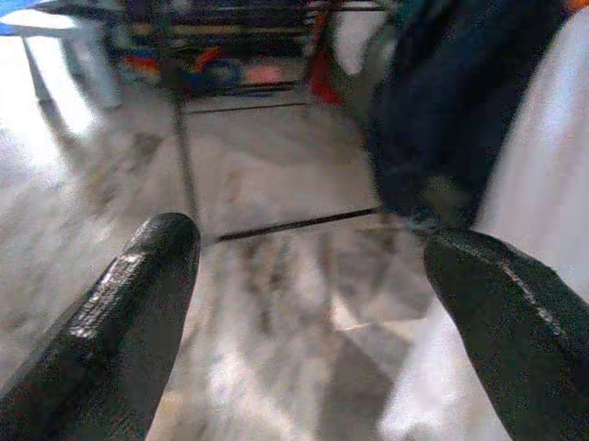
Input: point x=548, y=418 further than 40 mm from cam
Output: yep
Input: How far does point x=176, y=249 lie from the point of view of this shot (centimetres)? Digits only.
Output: 8.1
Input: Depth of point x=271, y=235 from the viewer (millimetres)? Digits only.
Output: 987
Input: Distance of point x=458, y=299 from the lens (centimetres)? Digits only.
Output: 8.7
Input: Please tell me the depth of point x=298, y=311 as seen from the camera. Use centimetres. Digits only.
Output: 84.2
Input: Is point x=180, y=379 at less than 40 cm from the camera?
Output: nope
